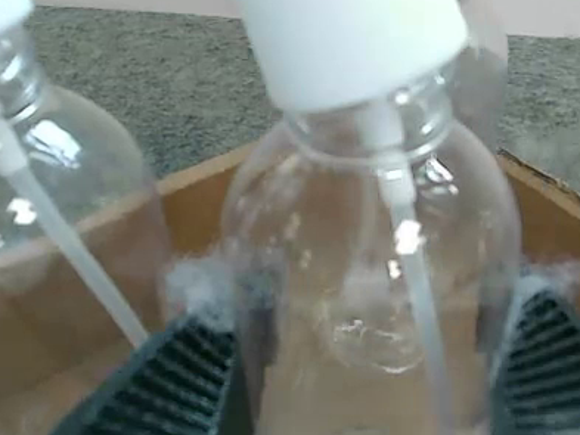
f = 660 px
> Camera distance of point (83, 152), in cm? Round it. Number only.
9
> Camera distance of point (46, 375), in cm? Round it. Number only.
10
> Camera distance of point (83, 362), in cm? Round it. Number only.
10
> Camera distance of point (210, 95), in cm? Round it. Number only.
27
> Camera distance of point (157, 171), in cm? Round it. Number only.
24
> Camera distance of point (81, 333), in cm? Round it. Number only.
10
